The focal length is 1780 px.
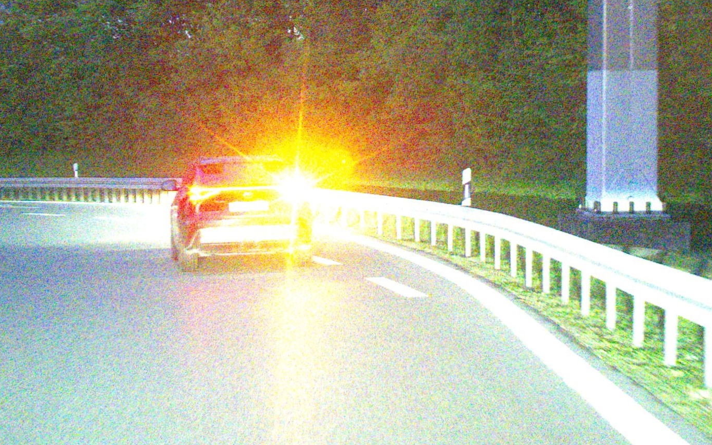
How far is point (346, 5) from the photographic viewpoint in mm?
49078

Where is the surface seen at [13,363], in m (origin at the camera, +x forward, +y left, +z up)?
(13.71, 2.64, -1.08)

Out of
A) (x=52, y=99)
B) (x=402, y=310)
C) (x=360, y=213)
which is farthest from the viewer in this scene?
(x=52, y=99)

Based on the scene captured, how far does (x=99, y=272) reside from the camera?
25.0m

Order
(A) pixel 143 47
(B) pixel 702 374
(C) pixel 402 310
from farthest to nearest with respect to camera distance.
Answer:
(A) pixel 143 47 → (C) pixel 402 310 → (B) pixel 702 374

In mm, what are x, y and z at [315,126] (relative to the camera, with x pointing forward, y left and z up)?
(49311, 1124, 2657)

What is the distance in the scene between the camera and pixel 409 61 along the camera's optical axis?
38.8m

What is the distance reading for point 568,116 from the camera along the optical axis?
1347 inches

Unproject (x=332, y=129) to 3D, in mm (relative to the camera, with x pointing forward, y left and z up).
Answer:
(49323, 641, 2565)

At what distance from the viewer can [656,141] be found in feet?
80.1

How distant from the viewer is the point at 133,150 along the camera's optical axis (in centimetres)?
5976

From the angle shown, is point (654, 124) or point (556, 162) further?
point (556, 162)

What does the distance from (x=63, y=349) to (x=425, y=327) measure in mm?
3475

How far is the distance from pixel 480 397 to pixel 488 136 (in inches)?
1107

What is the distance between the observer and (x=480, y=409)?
1097 centimetres

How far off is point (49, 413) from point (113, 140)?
52.3m

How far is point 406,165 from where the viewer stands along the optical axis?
44.0 m

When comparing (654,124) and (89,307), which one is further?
(654,124)

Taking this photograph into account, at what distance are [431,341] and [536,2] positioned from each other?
73.1ft

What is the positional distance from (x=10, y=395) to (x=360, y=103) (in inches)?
1447

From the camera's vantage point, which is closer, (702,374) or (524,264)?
(702,374)

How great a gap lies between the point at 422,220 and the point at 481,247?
21.2ft

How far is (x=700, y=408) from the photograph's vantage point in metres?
10.9
